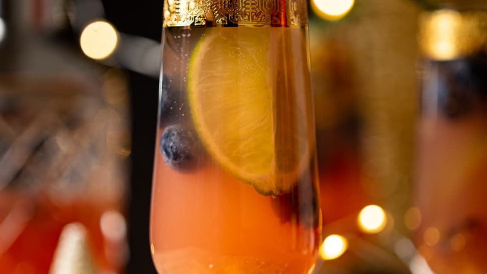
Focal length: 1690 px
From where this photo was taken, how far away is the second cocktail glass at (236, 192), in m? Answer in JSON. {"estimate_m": 0.547}
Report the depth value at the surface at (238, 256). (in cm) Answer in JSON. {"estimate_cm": 54.6}
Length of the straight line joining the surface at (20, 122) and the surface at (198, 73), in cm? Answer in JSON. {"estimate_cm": 20.8}
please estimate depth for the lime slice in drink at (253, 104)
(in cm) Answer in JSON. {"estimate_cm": 54.6}
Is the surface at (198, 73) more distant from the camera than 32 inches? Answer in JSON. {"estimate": false}
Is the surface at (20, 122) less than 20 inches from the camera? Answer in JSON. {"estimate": false}
